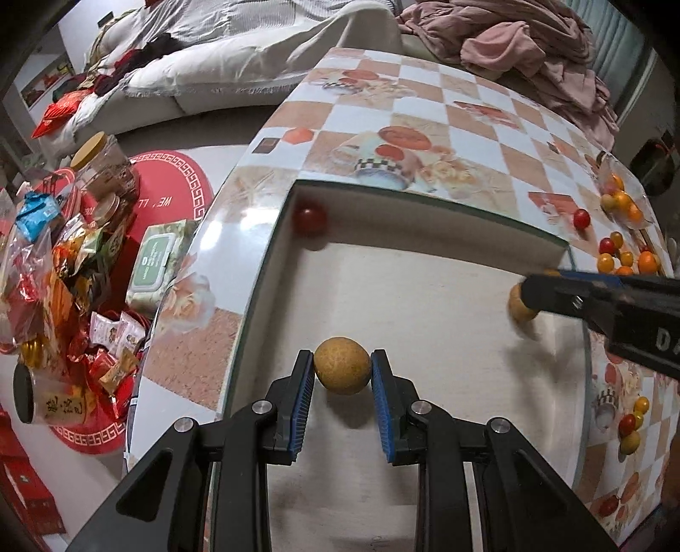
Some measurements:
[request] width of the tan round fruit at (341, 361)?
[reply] 2.4 cm
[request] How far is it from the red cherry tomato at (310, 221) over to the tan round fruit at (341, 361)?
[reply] 9.6 cm
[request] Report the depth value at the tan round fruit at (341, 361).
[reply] 10.7 cm
